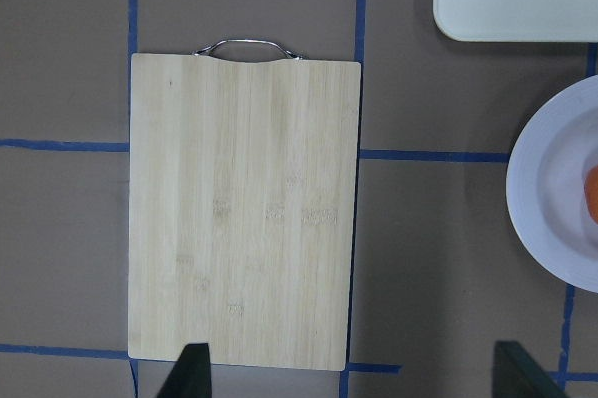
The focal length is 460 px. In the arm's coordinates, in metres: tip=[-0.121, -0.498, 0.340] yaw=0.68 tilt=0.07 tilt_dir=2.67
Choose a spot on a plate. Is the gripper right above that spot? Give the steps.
Plate: pixel (579, 131)
Spot straight below the gripper: (335, 226)
Error right in the picture: about 0.245 m
Error up in the picture: about 0.094 m
Picture right, in the arm's axes = (cos(yaw), sin(yaw)) = (cos(0.68), sin(0.68)) = (0.778, 0.629)
Picture up, in the arm's axes = (-sin(yaw), cos(yaw)) = (-0.629, 0.778)
Move = error right * picture right + error up * picture up = 0.245 * (0.778, 0.629) + 0.094 * (-0.629, 0.778) = (0.131, 0.227) m
Target = tip + move = (-0.121, -0.498) + (0.131, 0.227) = (0.010, -0.271) m
Distance to move = sqrt(0.131^2 + 0.227^2) = 0.262 m
Lined up (within 0.02 m)? 0.262 >= 0.02, so no
